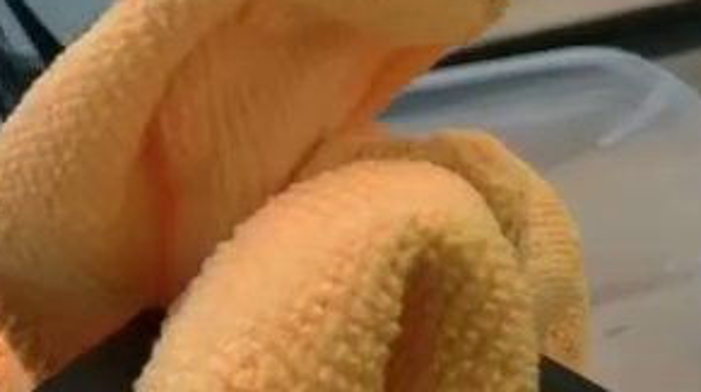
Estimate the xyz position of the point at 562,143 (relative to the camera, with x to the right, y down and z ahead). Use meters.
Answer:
(0.088, -0.022, 0.346)

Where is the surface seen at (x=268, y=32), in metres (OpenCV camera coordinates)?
(-0.010, -0.020, 0.094)

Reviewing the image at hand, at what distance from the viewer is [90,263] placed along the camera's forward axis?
0.09 m

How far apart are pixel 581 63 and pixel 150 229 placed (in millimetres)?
294

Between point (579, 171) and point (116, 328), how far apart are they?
10.91 inches

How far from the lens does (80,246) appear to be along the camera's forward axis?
91 mm

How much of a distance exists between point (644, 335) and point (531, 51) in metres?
0.13

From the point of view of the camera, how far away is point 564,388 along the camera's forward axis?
82 millimetres

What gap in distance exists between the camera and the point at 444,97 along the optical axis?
0.34 meters

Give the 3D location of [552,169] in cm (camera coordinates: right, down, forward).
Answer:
(8.3, -1.1, 34.2)

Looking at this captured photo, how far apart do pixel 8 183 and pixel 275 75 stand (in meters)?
0.03

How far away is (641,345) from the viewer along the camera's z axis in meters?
0.33

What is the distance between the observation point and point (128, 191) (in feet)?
0.30

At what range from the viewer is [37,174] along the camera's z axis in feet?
0.28

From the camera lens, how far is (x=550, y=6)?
1.139ft

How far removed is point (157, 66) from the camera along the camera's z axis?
8.7 centimetres

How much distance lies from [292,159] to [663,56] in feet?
1.02

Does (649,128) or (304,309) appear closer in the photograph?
(304,309)

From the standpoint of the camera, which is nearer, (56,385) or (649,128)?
(56,385)
